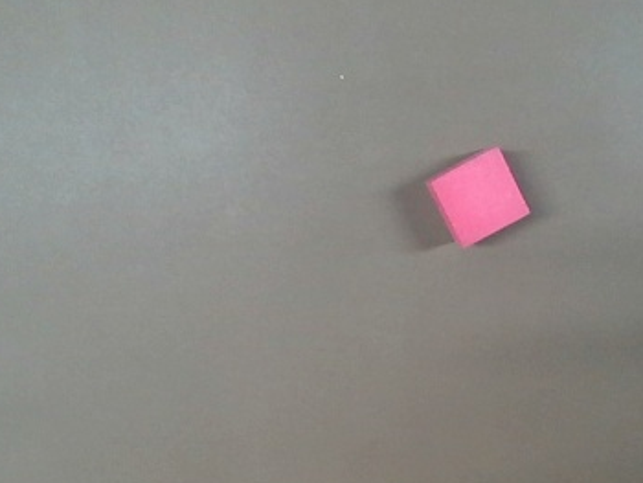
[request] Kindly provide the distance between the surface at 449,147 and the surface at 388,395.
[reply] 228mm
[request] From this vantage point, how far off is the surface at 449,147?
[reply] 616mm
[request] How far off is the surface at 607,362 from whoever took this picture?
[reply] 621mm
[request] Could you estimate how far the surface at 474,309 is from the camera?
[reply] 627mm
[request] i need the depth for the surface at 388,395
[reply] 641mm
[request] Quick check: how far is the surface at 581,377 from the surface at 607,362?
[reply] 26mm
